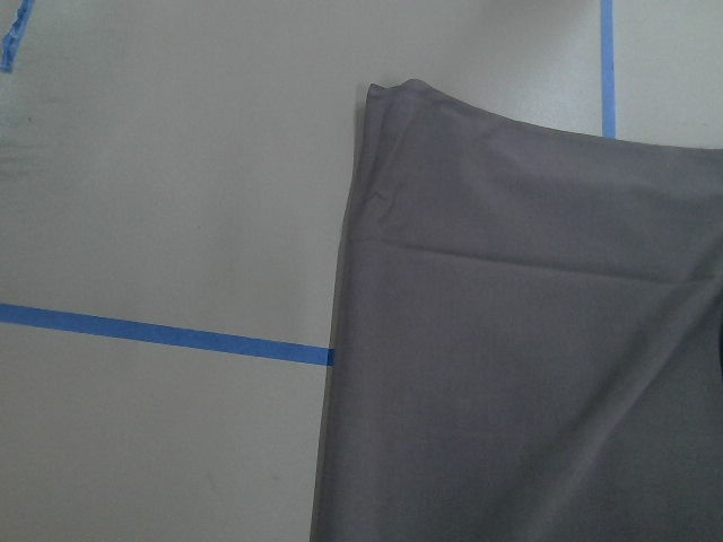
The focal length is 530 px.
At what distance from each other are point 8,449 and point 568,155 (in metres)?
0.379

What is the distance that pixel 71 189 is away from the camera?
30.6 cm

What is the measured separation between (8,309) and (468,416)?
0.262 metres

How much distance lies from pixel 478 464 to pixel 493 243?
13.4 cm

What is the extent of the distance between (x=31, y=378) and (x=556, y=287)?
0.308 meters

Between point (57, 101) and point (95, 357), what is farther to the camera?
point (57, 101)

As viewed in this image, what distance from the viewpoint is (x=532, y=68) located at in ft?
1.239

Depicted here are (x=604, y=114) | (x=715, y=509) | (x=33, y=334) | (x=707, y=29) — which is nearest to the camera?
(x=33, y=334)

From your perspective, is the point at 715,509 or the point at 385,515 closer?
the point at 385,515

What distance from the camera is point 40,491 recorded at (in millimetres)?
264

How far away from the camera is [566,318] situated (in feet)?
1.083

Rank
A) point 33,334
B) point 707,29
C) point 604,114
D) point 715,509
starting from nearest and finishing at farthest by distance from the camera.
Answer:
point 33,334, point 715,509, point 604,114, point 707,29

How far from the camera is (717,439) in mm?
323

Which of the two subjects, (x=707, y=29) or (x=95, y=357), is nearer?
(x=95, y=357)

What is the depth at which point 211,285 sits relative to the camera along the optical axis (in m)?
0.304

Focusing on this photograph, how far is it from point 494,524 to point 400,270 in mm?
152

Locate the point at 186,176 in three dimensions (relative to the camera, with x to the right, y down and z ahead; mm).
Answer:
(-106, -59, 319)

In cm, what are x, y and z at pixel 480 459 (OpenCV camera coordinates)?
(6.7, 10.5, 29.9)

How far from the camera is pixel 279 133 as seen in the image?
0.335m

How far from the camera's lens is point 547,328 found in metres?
0.326

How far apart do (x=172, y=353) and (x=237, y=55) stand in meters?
0.197

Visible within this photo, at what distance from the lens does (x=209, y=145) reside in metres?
0.326

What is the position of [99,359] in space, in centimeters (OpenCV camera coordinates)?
(-14.2, 4.6, 28.5)
